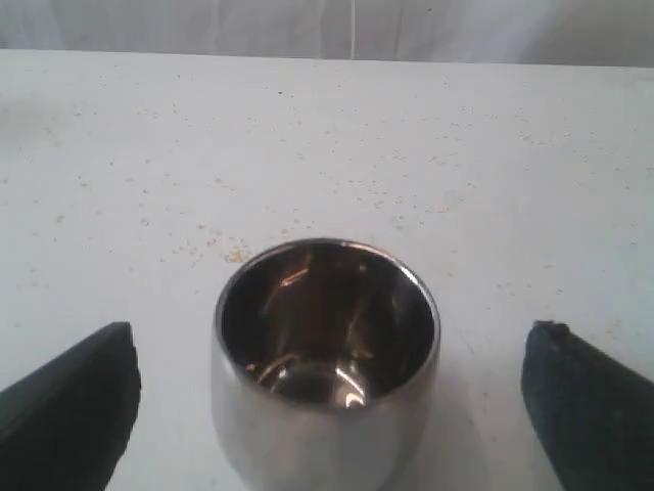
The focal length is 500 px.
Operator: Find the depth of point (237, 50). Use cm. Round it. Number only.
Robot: 56
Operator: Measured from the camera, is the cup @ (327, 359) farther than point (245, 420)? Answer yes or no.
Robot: Yes.
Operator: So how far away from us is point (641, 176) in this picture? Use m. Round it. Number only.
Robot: 0.36
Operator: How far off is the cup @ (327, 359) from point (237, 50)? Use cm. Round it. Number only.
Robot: 44
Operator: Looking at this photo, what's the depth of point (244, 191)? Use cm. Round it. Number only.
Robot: 33
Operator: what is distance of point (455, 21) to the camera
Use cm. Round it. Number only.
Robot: 54
